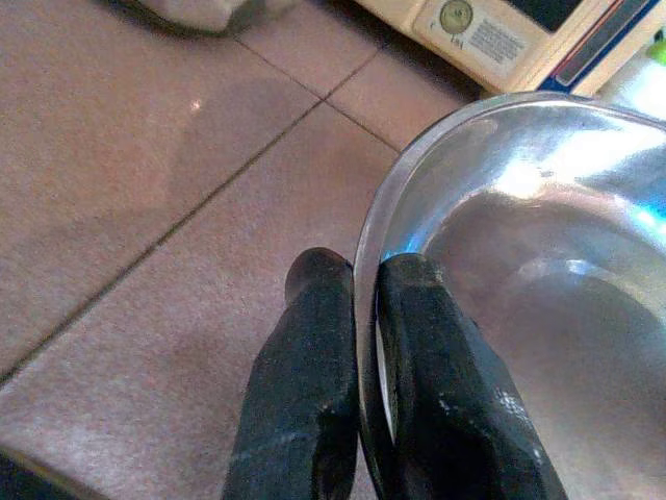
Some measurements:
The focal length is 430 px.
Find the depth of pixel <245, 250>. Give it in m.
0.133 meters

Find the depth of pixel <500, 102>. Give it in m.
0.132 meters

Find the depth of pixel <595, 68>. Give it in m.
0.249 meters

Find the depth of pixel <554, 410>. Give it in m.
0.118 meters

